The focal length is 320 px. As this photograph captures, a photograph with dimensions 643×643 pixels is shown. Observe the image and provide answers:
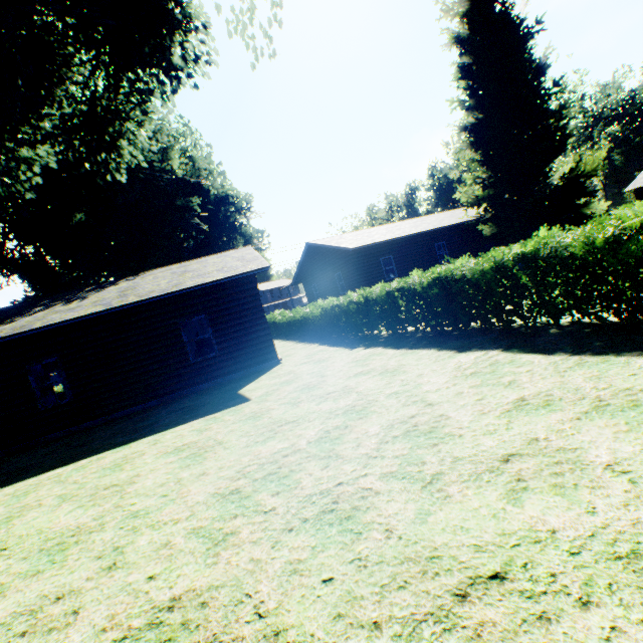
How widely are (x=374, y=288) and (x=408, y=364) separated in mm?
5408

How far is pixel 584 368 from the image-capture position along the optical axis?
4.23 meters

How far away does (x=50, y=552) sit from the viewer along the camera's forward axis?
3.66 meters

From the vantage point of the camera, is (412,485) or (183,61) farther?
(183,61)

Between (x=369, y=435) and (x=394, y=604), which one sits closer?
(x=394, y=604)

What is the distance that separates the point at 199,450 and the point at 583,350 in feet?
20.8

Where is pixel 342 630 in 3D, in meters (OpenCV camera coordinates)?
(0.12, 1.76, 1.83)

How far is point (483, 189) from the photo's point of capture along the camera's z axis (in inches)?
914

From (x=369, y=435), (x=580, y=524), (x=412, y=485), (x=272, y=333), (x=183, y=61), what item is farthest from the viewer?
(x=272, y=333)

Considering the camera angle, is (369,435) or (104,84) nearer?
(369,435)

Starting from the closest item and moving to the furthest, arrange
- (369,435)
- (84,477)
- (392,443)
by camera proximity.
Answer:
(392,443), (369,435), (84,477)

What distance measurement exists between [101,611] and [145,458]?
149 inches

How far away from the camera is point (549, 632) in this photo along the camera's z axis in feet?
5.04

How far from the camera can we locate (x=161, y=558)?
296 cm

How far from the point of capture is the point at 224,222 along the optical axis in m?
29.3

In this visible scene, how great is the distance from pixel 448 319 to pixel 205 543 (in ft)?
23.4

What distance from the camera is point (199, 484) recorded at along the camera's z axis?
4223mm

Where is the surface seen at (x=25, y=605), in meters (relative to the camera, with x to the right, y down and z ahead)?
(-2.65, 2.54, 2.88)

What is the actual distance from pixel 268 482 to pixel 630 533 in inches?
123

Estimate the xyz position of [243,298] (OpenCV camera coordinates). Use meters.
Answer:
(-2.99, -0.87, 12.35)

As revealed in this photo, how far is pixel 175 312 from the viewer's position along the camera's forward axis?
11.8 m

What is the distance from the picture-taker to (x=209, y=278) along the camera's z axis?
444 inches

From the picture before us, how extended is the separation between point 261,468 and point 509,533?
2.90m
